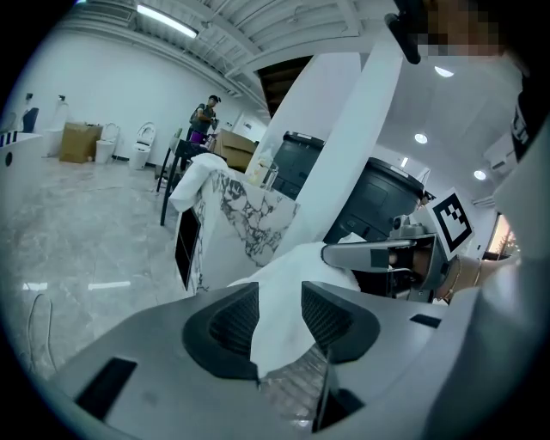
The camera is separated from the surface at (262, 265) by 783 millimeters.
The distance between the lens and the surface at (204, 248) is 417 millimeters.
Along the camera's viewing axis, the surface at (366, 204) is 775 millimeters out.
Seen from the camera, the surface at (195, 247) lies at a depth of 465 millimeters.
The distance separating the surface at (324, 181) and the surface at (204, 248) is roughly 628 millimeters.
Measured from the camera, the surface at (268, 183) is 757 millimeters away.
